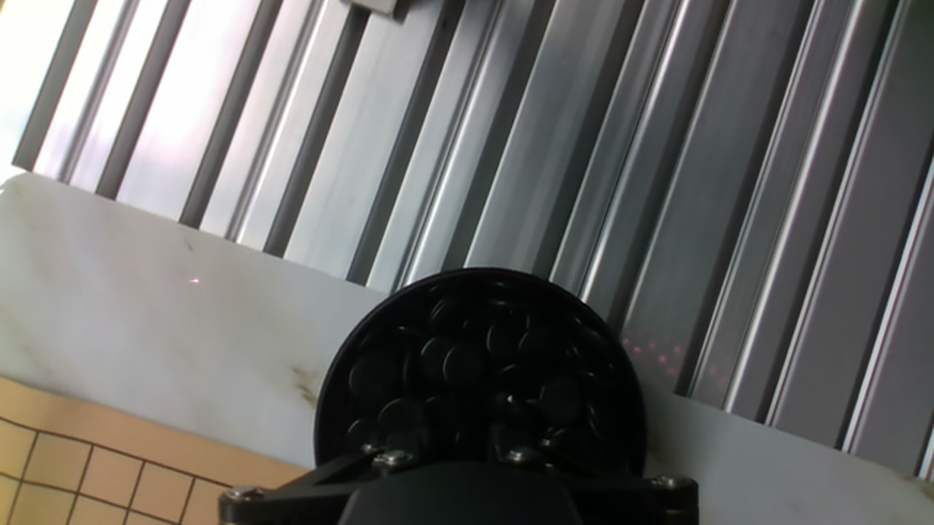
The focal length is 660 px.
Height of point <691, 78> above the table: 0.0 cm
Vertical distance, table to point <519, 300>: 3.9 cm
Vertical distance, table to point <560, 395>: 4.0 cm
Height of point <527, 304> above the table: 3.9 cm
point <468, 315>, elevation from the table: 3.8 cm
